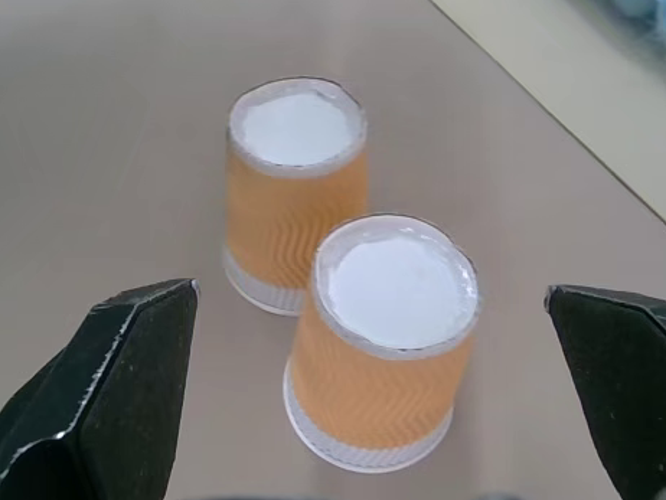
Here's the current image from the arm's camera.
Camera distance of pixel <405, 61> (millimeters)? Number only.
390

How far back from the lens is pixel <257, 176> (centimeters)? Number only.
21.0

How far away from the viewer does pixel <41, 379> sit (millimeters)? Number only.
64

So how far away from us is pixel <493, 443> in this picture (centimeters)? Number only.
22.7

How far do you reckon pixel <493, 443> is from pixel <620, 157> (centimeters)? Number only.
20.9

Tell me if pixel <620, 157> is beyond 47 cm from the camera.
No.

